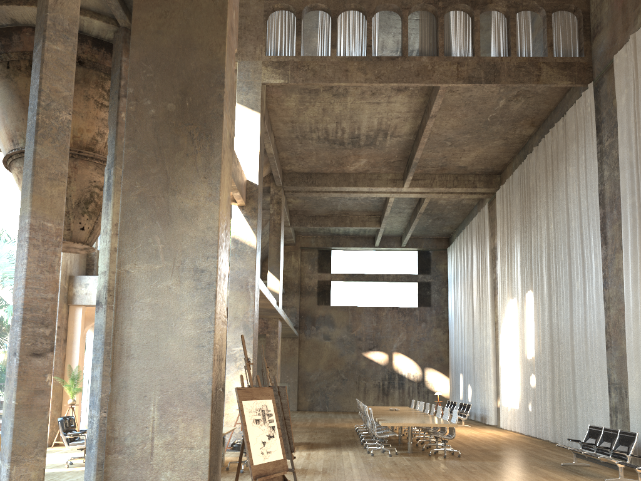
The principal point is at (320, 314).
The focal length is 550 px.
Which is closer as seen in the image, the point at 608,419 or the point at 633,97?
the point at 633,97

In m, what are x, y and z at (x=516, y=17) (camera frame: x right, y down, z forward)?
(4.92, -7.45, 13.80)

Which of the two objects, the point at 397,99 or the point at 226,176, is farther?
the point at 397,99

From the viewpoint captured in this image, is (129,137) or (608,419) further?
(608,419)

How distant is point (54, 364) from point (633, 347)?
40.9ft

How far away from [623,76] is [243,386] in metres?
10.8

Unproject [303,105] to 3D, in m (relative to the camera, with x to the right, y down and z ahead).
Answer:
(-0.49, -5.94, 15.62)

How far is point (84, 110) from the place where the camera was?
7.98 metres

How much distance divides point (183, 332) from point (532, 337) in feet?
43.3

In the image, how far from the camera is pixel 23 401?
16.5 feet

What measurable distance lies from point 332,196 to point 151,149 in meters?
17.8

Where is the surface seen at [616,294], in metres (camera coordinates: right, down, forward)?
(6.43, -0.45, 11.97)

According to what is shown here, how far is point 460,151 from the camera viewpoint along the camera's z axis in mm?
18509

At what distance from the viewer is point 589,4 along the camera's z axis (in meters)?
13.4

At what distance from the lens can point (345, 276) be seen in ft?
97.8

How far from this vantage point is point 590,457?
1055 cm

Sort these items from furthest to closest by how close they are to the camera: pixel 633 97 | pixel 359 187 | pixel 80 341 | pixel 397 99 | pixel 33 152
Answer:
pixel 359 187
pixel 397 99
pixel 80 341
pixel 633 97
pixel 33 152

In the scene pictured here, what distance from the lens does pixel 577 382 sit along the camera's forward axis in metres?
13.5

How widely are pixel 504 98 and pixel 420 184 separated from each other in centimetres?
578

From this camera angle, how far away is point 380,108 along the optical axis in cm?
1572

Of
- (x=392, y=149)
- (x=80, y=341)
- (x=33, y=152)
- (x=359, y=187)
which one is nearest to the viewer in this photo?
(x=33, y=152)

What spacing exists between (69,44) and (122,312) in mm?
2751

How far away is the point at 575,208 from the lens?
13.7 m
